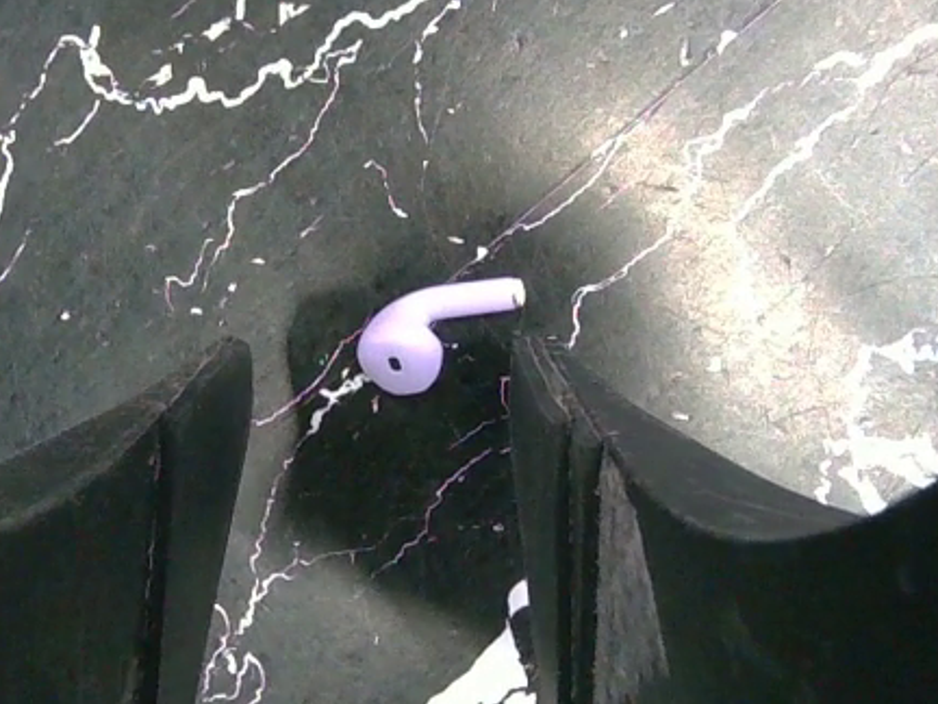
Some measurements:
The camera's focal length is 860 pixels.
The gripper needs to line up with the earbud seen at (396,350); what side-to-side move does that take?
right: 0.3 cm
